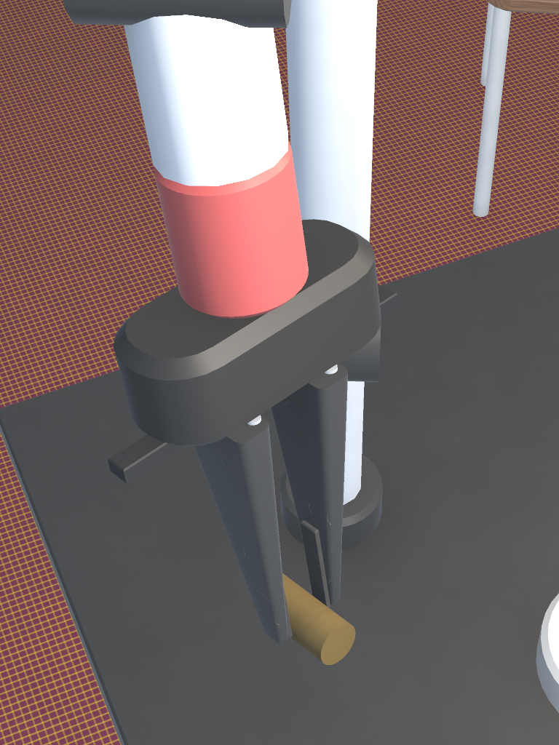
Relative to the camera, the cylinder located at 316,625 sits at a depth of 54 centimeters.
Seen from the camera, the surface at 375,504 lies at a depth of 98 centimeters.
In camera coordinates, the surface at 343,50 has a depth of 64 centimeters.
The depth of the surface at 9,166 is 269 centimeters.
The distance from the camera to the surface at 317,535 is 54 centimeters.
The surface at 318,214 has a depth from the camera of 74 centimeters.
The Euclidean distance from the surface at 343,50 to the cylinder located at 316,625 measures 26 centimeters.
